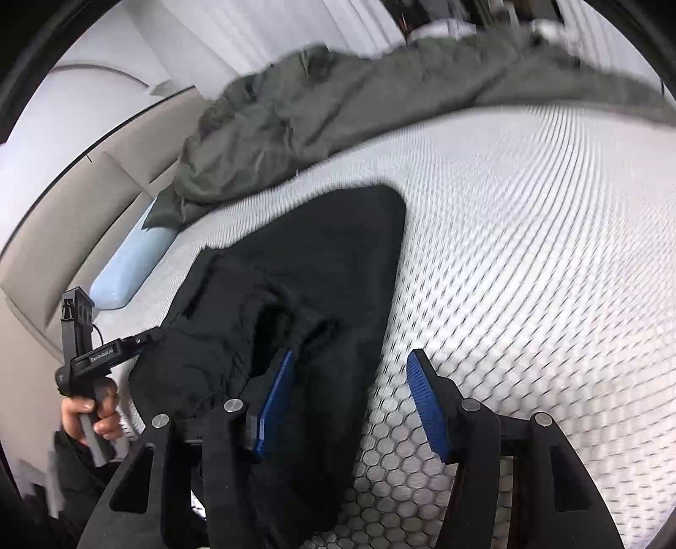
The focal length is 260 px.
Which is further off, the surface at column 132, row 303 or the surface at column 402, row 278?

the surface at column 132, row 303

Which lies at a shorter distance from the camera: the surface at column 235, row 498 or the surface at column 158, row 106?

the surface at column 235, row 498

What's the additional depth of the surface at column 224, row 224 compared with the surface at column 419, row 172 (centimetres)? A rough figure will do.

~28 cm

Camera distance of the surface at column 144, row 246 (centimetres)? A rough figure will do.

~75 cm

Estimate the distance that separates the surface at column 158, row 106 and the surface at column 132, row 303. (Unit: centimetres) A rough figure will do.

~192 cm

